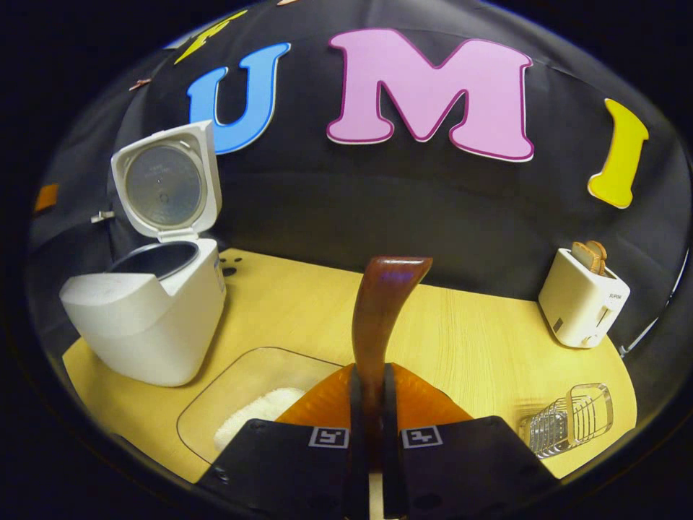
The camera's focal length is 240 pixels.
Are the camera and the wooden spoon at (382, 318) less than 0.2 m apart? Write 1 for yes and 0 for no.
1

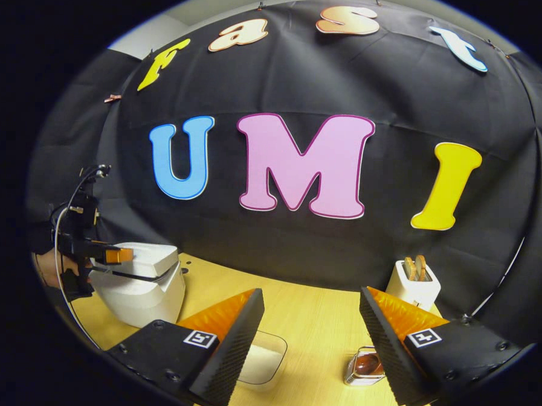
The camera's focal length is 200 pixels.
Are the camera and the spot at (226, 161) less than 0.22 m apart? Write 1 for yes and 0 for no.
0

